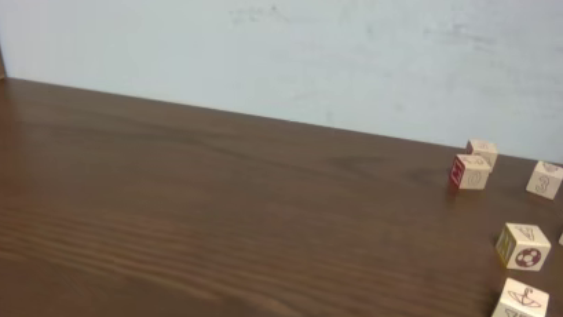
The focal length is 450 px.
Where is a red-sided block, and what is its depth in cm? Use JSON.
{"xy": [465, 171], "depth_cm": 48.6}
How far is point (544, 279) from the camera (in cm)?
38.3
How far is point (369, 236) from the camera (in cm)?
41.3
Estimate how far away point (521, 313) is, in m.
0.307
